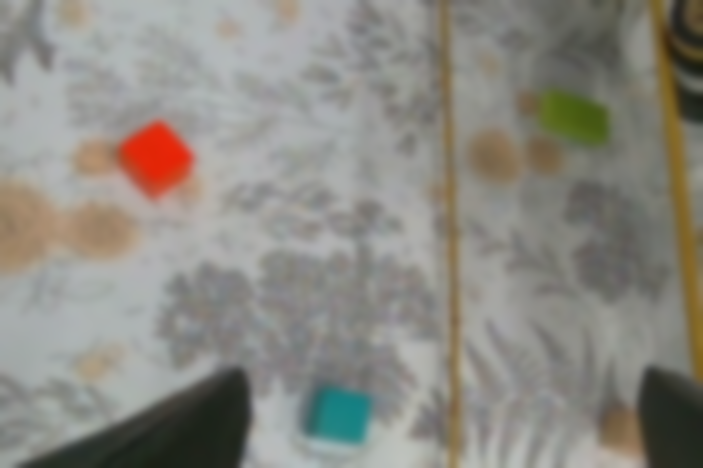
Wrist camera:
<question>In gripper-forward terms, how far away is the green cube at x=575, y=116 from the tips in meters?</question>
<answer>0.329</answer>
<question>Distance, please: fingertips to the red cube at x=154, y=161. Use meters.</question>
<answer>0.252</answer>
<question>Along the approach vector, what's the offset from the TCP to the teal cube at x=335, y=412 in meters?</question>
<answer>0.097</answer>
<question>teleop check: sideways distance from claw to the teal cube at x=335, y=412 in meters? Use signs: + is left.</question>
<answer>0.058</answer>
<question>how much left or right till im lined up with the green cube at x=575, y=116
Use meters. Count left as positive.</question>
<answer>-0.087</answer>
